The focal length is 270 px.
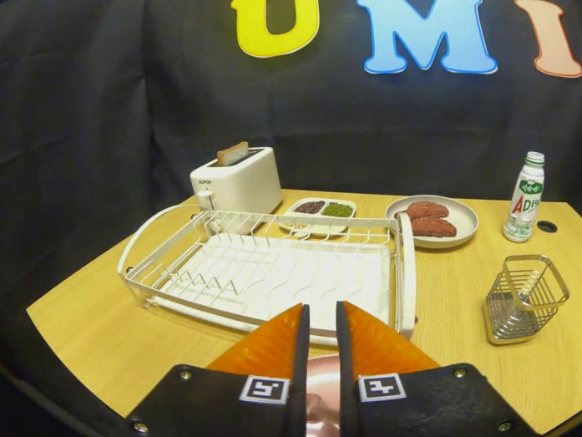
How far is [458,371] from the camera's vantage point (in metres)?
0.063

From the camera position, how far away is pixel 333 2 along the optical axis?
50.7 centimetres

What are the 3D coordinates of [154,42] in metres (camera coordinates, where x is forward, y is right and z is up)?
(0.734, -0.558, 0.740)

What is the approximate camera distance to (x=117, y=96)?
2.353 ft

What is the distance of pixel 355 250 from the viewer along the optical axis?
1.555 ft

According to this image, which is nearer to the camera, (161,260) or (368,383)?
(368,383)

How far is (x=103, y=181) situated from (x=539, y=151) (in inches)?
52.43

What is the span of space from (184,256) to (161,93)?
748mm

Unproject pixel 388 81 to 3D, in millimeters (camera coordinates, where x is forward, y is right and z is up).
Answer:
(575, 238, 395)

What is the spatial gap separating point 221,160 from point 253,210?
0.472 ft

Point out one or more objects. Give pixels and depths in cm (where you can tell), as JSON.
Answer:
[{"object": "small wire basket", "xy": [525, 299]}, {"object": "white toaster", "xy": [237, 181], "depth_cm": 53.4}, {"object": "small bottle", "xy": [525, 197], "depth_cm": 36.3}, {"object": "white wire dish rack", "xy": [268, 270]}, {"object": "wooden table", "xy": [118, 337], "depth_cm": 32.5}]

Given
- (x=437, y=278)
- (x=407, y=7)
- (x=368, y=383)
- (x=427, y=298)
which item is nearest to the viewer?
(x=368, y=383)

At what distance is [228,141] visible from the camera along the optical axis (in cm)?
83.7

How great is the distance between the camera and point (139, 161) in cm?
88.1

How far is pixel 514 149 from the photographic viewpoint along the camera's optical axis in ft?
1.677

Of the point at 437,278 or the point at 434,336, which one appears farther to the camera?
the point at 437,278

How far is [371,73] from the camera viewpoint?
581 mm

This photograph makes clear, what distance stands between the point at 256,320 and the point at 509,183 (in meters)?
0.719
